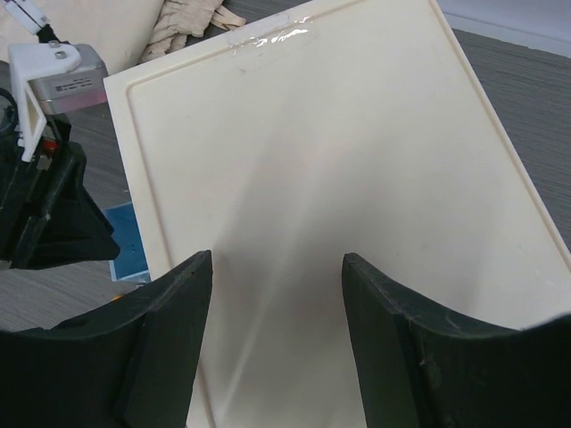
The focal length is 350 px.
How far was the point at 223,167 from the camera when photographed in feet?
0.545

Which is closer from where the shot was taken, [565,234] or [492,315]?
[492,315]

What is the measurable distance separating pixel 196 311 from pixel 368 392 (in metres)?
0.063

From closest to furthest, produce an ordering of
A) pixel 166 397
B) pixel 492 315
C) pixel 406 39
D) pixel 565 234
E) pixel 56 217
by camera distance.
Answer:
pixel 166 397, pixel 492 315, pixel 406 39, pixel 56 217, pixel 565 234

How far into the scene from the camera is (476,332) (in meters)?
0.065

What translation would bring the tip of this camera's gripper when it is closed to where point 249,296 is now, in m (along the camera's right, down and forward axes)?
(-0.011, 0.016, 0.002)

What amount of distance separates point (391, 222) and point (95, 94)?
0.185 metres

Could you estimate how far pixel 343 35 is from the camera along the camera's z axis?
176 millimetres

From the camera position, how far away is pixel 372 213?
0.508 feet

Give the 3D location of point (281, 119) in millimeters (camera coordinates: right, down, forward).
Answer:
(0, -47, 169)

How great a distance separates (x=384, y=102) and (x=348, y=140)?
2.5 cm

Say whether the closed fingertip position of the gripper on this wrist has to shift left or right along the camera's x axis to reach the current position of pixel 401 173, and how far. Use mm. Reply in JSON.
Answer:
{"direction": "right", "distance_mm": 57}

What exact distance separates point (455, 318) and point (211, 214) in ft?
0.366

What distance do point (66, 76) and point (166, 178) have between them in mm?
94

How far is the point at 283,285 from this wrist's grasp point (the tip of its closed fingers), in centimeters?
1.2

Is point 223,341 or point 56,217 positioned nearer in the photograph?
point 223,341

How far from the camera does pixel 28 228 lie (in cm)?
23.4

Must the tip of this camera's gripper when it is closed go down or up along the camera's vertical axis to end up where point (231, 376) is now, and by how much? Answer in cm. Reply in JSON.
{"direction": "down", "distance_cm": 4.7}

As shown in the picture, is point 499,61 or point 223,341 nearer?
point 223,341

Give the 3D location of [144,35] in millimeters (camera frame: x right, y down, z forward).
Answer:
(-168, -225, 428)

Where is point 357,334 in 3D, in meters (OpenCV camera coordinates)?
(0.026, 0.040, 0.120)

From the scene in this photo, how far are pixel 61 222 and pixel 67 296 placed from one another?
0.202 meters

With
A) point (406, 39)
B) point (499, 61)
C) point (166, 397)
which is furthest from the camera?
point (499, 61)

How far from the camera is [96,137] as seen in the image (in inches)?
17.61

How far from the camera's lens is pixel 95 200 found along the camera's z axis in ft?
1.412

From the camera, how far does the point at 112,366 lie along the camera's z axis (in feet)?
0.210

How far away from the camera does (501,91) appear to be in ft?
1.313
